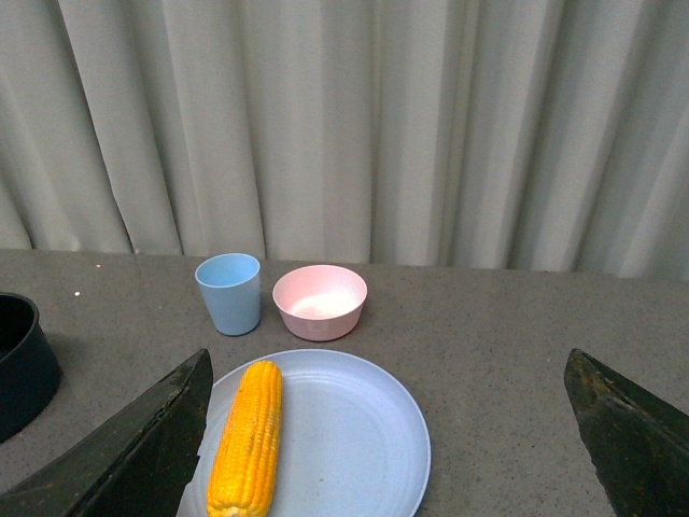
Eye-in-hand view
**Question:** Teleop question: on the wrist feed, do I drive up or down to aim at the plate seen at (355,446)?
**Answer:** Down

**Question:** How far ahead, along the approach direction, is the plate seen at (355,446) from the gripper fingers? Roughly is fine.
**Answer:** Roughly 0.18 m

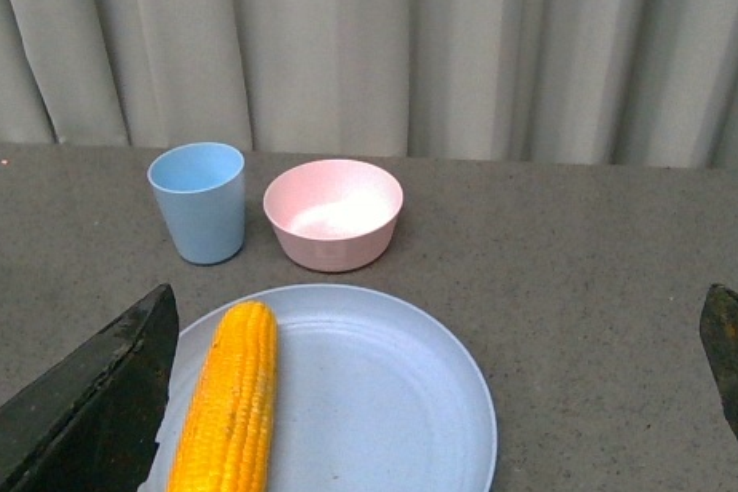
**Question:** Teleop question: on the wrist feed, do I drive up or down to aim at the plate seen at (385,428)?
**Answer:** Down

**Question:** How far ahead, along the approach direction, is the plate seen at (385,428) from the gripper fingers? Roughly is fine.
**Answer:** Roughly 0.18 m

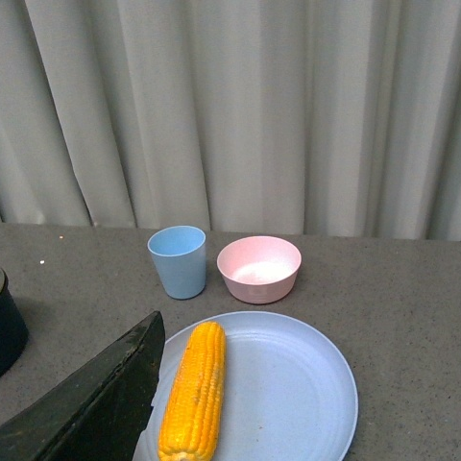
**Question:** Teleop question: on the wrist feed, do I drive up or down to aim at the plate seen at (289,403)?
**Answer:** Down

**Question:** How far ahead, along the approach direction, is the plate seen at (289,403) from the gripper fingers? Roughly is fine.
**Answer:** Roughly 0.17 m

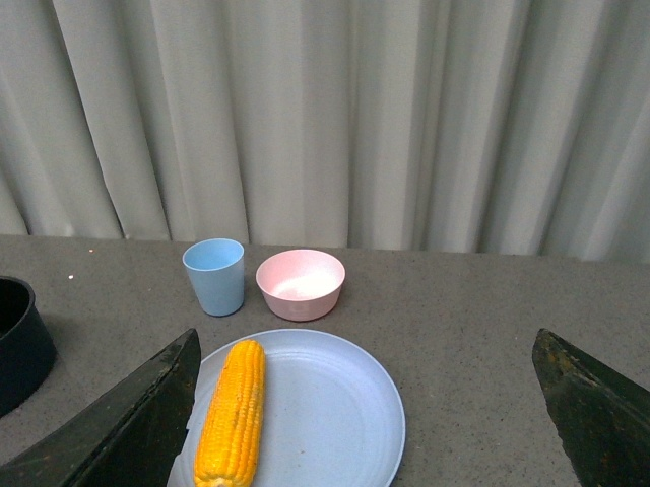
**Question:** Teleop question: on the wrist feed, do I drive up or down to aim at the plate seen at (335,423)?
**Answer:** Down

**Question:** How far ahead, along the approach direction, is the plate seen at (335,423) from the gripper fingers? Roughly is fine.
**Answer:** Roughly 0.18 m

